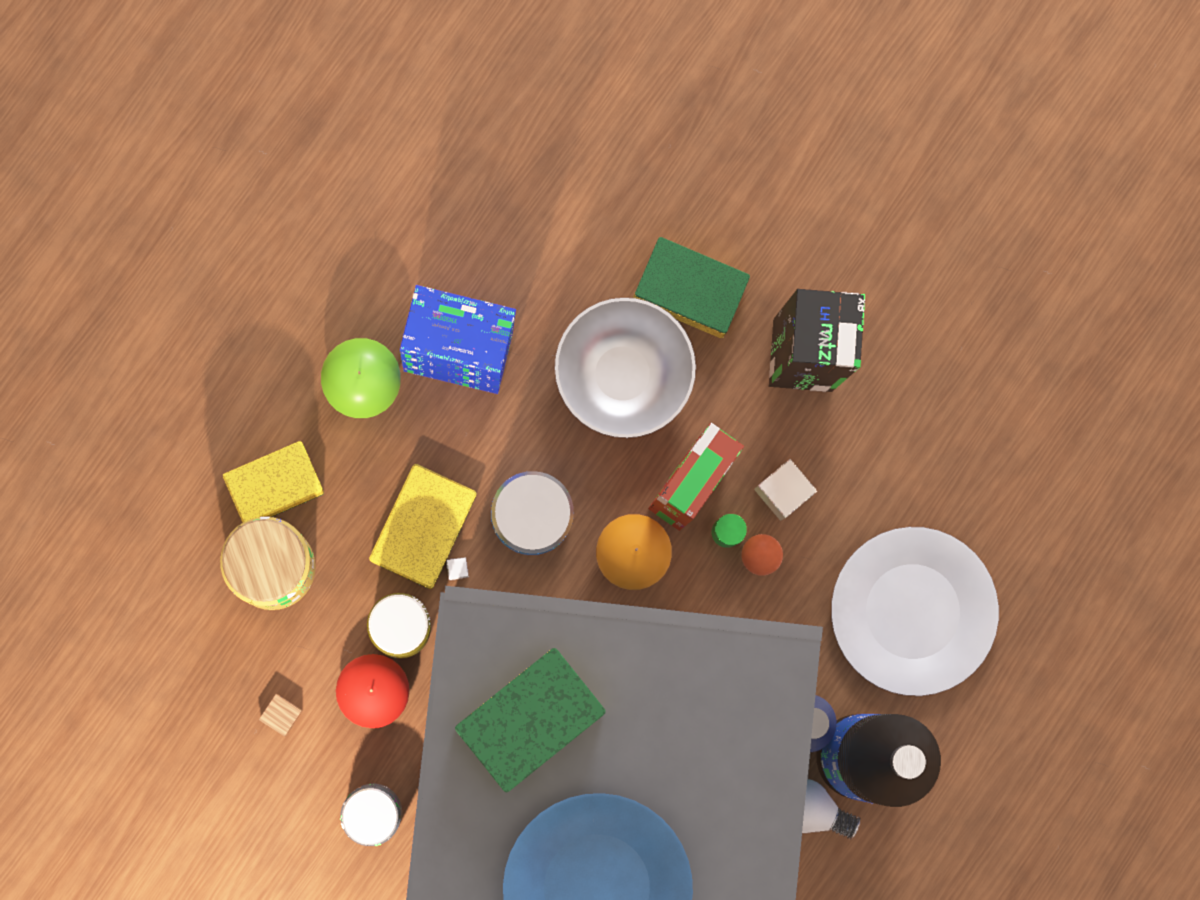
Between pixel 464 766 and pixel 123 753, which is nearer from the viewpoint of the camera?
pixel 464 766

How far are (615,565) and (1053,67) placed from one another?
0.721 meters

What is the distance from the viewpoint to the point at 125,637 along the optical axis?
8.816 ft

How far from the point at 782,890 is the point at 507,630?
12.40 inches

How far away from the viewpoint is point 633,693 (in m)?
2.186

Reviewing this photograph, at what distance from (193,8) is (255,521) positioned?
573 mm

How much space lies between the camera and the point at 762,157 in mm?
2773

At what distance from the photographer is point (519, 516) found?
8.813ft

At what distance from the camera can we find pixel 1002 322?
2.769 meters

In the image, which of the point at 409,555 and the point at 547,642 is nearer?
the point at 547,642

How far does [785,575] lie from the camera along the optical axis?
273.0 cm

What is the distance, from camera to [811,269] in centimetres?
276.4

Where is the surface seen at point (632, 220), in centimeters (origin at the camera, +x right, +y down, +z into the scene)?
(3.4, -24.2, 275.9)

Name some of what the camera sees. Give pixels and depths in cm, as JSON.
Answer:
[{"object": "jar", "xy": [399, 625], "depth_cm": 259.5}, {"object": "sponge", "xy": [273, 483], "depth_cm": 267.4}]

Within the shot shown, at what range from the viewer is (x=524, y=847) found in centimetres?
215.0

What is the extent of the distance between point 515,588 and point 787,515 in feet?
0.958

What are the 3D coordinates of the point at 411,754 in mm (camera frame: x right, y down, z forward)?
(-194, 313, 2691)

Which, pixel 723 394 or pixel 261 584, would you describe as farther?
pixel 723 394
